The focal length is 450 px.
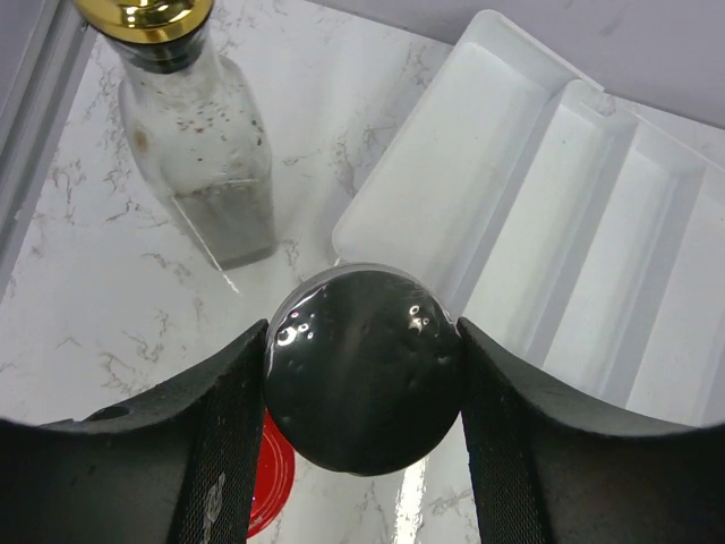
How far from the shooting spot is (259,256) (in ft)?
1.134

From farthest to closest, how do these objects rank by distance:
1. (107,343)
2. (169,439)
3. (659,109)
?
(659,109), (107,343), (169,439)

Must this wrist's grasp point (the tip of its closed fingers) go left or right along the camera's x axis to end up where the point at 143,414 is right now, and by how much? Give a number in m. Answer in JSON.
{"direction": "left", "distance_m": 0.037}

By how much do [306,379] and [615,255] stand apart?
15.60 inches

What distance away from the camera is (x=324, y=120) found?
0.392 metres

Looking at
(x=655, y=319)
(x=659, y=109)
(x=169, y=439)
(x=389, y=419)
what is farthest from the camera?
(x=659, y=109)

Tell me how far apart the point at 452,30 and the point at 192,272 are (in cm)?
33.3

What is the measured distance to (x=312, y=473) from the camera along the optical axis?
1.114 feet

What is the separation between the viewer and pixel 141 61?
127 millimetres

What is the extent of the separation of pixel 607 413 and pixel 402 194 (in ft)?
1.083

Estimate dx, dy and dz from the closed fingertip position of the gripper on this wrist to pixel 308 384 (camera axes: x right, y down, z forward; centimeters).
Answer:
(-1.4, 1.0, -3.6)

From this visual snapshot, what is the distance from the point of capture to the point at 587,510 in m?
0.061

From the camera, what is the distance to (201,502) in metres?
0.085

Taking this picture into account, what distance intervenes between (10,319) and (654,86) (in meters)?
0.616

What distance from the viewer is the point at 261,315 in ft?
1.157

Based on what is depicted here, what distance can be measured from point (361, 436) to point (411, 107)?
357 mm

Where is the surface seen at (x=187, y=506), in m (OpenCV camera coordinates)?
(-0.033, 0.042, 0.079)

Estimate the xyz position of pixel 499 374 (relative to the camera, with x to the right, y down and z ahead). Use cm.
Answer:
(2.8, 2.2, 9.6)

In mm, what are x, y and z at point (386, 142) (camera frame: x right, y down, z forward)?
(16, -118, 399)

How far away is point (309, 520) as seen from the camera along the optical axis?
1.094 ft

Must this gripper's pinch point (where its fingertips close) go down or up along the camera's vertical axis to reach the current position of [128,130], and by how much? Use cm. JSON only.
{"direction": "up", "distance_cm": 7.2}

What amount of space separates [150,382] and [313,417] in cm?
26.6

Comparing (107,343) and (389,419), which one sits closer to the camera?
(389,419)

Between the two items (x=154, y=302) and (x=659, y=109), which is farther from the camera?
(x=659, y=109)

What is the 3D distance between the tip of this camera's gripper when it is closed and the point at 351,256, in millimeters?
224

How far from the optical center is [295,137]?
38.4 cm
